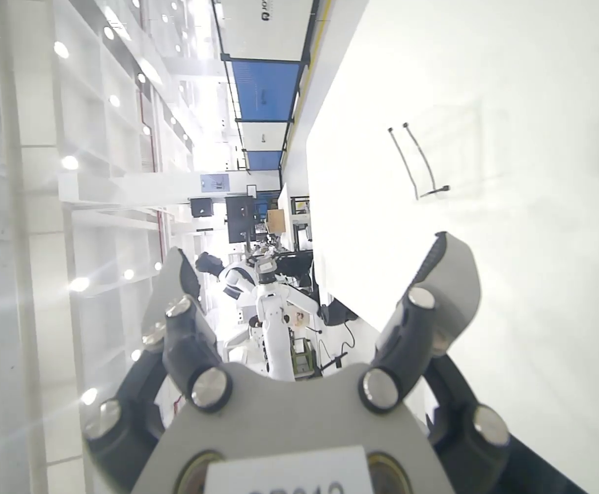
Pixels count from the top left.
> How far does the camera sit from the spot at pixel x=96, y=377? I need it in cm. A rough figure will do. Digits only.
458
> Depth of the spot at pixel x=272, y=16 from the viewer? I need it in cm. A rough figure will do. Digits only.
206
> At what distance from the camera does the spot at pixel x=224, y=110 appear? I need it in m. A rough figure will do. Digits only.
6.12
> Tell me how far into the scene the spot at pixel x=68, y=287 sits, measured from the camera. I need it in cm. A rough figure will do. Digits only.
434
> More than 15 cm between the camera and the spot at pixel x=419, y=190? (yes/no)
yes
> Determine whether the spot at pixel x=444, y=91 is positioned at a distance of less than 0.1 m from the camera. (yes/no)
no
